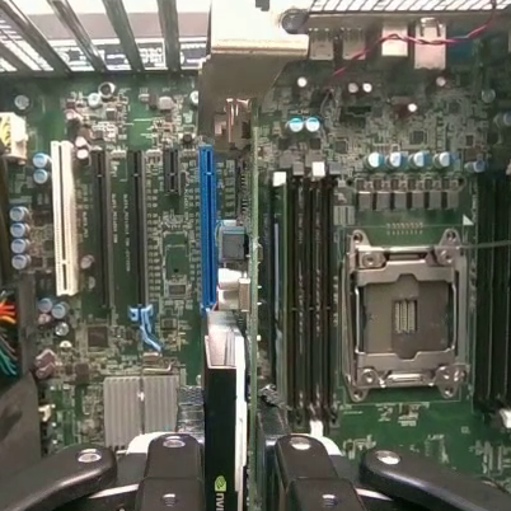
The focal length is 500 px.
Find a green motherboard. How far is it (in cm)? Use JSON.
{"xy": [144, 256], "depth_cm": 28.9}
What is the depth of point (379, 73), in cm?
28.5
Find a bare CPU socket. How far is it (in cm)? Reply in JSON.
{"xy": [406, 314], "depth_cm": 29.7}
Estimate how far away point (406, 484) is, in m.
0.091
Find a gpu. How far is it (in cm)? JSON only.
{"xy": [224, 502], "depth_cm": 12.3}
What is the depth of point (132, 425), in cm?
29.3
